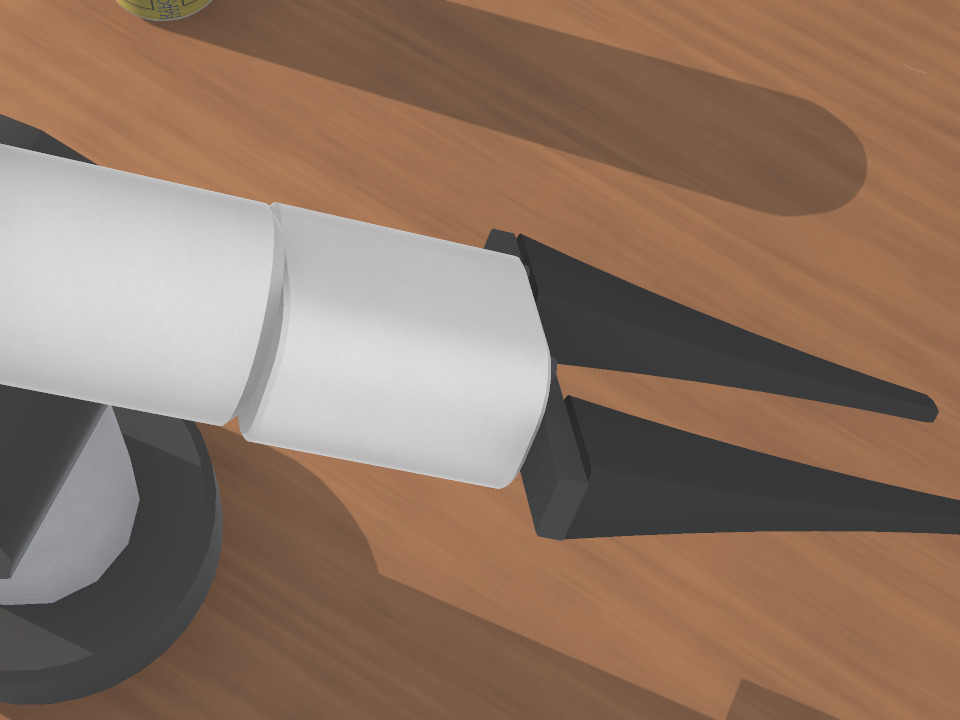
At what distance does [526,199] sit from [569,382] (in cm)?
8.7

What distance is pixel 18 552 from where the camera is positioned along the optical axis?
67.9 cm

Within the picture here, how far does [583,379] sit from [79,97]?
254 millimetres

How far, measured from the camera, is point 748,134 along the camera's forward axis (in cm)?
94.2

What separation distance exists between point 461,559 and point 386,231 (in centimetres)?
43.0

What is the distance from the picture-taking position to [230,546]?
0.861 metres

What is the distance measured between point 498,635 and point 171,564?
0.129 meters

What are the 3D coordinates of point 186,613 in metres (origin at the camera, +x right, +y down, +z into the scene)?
(-0.112, 0.096, 0.832)

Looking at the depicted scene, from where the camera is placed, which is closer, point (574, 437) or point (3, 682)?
point (574, 437)

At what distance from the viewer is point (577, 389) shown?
891 millimetres

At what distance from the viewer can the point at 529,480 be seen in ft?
1.386

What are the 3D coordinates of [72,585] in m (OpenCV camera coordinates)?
(-0.151, 0.083, 0.810)

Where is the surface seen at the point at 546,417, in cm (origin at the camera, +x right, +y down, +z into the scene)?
(1.3, 1.1, 42.2)

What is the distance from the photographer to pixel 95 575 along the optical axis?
81.3 centimetres

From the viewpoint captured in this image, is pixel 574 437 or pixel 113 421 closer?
pixel 574 437

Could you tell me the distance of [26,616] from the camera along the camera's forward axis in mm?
812

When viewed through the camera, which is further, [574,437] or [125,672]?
[125,672]

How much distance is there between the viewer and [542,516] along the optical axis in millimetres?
412

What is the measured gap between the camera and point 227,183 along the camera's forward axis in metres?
0.930

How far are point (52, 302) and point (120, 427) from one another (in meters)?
0.453

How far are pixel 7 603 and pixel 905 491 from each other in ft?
1.472
